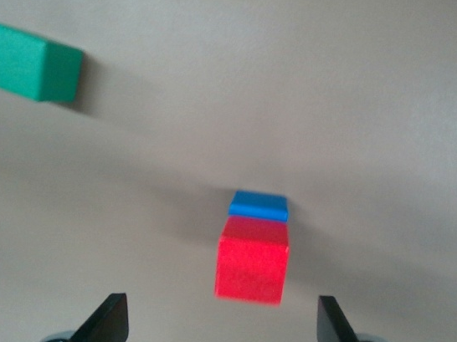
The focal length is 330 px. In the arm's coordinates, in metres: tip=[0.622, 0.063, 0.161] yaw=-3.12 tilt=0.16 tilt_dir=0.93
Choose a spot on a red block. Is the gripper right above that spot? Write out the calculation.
Red block: at (252, 265)
Going straight down, the gripper lands at: (240, 248)
Offset right in the picture ≈ 0.009 m
Offset up in the picture ≈ -0.013 m
Picture right, in the arm's axes = (cos(yaw), sin(yaw)) = (cos(-3.12), sin(-3.12)) = (-1.000, -0.022)
Picture up, in the arm's axes = (-sin(yaw), cos(yaw)) = (0.022, -1.000)
Move = offset right × picture right + offset up × picture up = 0.009 × (-1.000, -0.022) + (-0.013) × (0.022, -1.000) = (-0.009, 0.013) m
Target = tip + move = (0.622, 0.063) + (-0.009, 0.013) = (0.613, 0.076) m
Length of the move = √((-0.009)² + 0.013²) = 0.016 m
Lined up (within 0.02 m)? 0.016 < 0.02, so yes
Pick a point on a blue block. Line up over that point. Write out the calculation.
Blue block: at (259, 206)
Going straight down, the gripper lands at: (240, 248)
Offset right in the picture ≈ 0.010 m
Offset up in the picture ≈ 0.013 m
Picture right, in the arm's axes = (cos(yaw), sin(yaw)) = (cos(-3.12), sin(-3.12)) = (-1.000, -0.022)
Picture up, in the arm's axes = (-sin(yaw), cos(yaw)) = (0.022, -1.000)
Move = offset right × picture right + offset up × picture up = 0.010 × (-1.000, -0.022) + 0.013 × (0.022, -1.000) = (-0.010, -0.013) m
Target = tip + move = (0.622, 0.063) + (-0.010, -0.013) = (0.612, 0.050) m
Length of the move = √((-0.010)² + (-0.013)²) = 0.016 m
Lined up already (within 0.02 m)? 0.016 < 0.02, so yes
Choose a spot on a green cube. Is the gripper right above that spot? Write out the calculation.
Green cube: at (33, 63)
Going straight down, the gripper lands at: (240, 248)
Offset right in the picture ≈ -0.166 m
Offset up in the picture ≈ 0.132 m
Picture right, in the arm's axes = (cos(yaw), sin(yaw)) = (cos(-3.12), sin(-3.12)) = (-1.000, -0.022)
Picture up, in the arm's axes = (-sin(yaw), cos(yaw)) = (0.022, -1.000)
Move = offset right × picture right + offset up × picture up = -0.166 × (-1.000, -0.022) + 0.132 × (0.022, -1.000) = (0.169, -0.128) m
Target = tip + move = (0.622, 0.063) + (0.169, -0.128) = (0.791, -0.065) m
Length of the move = √(0.169² + (-0.128)²) = 0.212 m
Lined up (within 0.02 m)? 0.212 ≥ 0.02, so no
